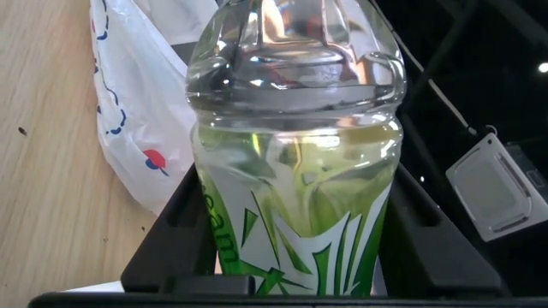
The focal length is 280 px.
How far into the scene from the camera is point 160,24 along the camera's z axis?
1.070 feet

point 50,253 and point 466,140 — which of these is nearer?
point 50,253

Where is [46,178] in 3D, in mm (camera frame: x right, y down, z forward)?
(-131, 13, 162)

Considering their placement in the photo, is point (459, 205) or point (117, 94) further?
point (459, 205)

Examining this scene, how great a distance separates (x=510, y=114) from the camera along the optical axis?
2222 mm

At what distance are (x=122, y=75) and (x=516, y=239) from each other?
2777 millimetres

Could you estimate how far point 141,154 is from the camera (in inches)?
8.11

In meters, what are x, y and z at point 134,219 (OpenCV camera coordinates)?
(-0.125, 0.057, 0.253)

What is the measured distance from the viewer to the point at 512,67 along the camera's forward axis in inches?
86.33

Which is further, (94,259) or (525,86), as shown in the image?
(525,86)

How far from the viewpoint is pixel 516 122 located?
7.161 feet

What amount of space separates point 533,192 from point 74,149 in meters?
2.620

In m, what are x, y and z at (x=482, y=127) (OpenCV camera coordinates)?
(1.823, -0.250, 2.424)

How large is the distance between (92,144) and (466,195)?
2890 mm

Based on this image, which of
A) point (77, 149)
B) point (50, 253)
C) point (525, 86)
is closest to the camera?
point (50, 253)

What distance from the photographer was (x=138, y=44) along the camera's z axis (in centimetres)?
17.6

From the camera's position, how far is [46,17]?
0.191m

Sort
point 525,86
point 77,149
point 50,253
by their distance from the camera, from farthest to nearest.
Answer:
point 525,86
point 77,149
point 50,253

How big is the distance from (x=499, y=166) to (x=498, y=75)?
2.506 ft

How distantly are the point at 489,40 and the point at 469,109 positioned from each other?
58.5 centimetres

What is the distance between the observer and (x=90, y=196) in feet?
0.651

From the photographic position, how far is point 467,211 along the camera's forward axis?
7.961ft

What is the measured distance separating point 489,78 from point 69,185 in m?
3.009
